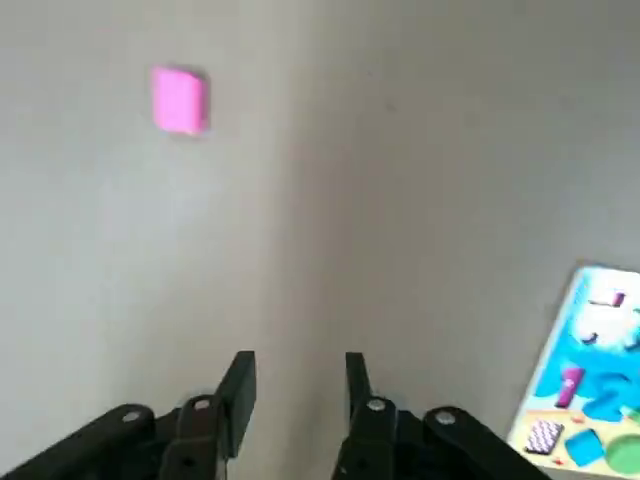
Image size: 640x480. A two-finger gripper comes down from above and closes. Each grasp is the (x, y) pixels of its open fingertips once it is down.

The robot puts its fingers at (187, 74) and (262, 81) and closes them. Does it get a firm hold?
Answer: No

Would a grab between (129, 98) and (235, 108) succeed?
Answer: Yes

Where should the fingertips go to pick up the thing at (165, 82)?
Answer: [[144, 100], [219, 106]]

